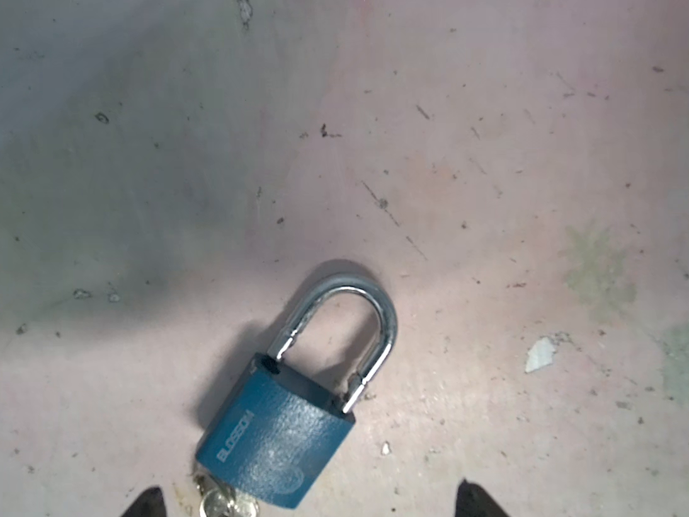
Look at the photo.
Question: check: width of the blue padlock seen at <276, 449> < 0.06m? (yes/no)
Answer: yes

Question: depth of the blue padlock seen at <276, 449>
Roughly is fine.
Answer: approximately 13cm

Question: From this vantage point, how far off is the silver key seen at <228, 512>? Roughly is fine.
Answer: approximately 15cm

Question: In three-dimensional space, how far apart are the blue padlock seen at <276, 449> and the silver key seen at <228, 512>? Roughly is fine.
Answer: approximately 4cm

